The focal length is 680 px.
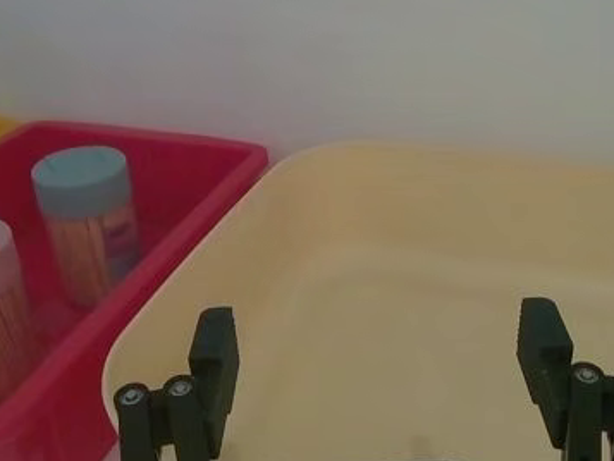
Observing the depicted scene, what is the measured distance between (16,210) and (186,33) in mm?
163

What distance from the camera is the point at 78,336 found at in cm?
26.3

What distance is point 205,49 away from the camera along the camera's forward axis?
0.431 metres

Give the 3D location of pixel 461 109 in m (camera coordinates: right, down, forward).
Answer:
(0.090, -0.071, 0.386)

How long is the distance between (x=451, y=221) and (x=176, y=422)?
276 millimetres

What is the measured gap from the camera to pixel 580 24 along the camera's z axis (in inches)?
13.27

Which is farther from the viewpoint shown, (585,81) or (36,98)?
(36,98)

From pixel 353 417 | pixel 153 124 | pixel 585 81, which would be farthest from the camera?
pixel 153 124

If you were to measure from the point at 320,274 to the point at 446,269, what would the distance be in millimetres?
75

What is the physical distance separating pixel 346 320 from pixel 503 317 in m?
0.084

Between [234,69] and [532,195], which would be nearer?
[532,195]

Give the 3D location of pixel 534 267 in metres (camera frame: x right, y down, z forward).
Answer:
(0.131, 0.021, 0.384)

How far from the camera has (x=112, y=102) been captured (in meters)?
0.476

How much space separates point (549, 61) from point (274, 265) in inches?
7.38

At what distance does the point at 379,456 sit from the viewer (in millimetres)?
296

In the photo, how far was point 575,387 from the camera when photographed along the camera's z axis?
14.5 centimetres

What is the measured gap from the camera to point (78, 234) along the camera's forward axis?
364 millimetres

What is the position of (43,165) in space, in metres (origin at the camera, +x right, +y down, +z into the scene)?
(-0.141, -0.035, 0.371)

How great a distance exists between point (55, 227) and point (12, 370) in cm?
7.6

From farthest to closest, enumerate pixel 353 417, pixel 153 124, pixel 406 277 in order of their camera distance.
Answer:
pixel 153 124 → pixel 406 277 → pixel 353 417

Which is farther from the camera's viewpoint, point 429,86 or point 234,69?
point 234,69

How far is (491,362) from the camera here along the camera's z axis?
336 mm

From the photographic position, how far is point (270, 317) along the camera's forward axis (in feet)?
1.219
